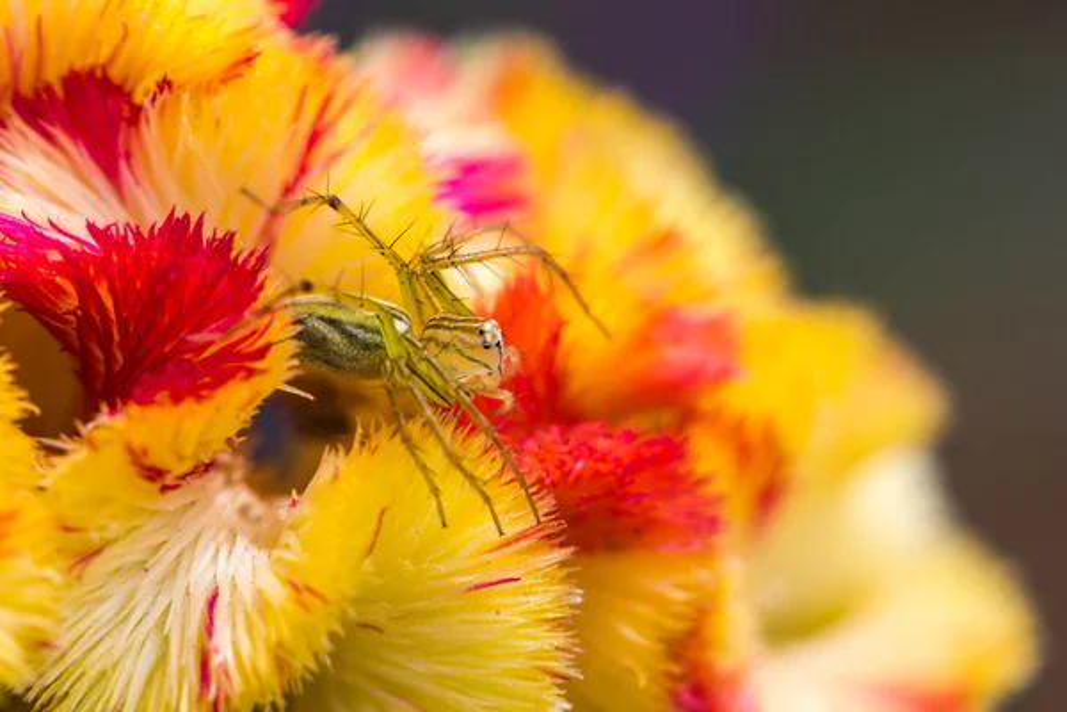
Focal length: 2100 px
Prompt: distance camera the green spider
I need it in cm. A rough figure will do. Spell it out.
Response: Eight centimetres.

